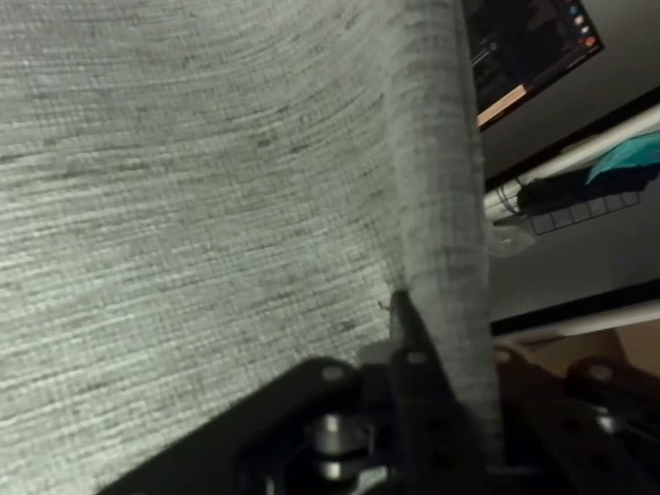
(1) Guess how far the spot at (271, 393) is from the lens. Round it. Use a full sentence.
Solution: Looking through the camera, the spot at (271, 393) is about 11 cm away.
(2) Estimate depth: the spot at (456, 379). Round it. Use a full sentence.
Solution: Relative to the camera, the spot at (456, 379) sits at a depth of 12 cm.
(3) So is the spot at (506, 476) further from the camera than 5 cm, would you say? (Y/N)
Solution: Y
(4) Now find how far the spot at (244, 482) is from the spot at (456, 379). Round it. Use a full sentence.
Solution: The actual distance between the spot at (456, 379) and the spot at (244, 482) is close to 5 cm.
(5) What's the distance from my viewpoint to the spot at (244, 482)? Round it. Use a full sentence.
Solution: Judging by eye, the spot at (244, 482) is 9 cm from the camera.
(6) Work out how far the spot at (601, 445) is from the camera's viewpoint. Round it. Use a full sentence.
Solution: The spot at (601, 445) has a depth from the camera of 9 cm.
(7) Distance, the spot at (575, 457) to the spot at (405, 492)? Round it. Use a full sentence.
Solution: The spot at (575, 457) and the spot at (405, 492) sit about 3 cm from each other.
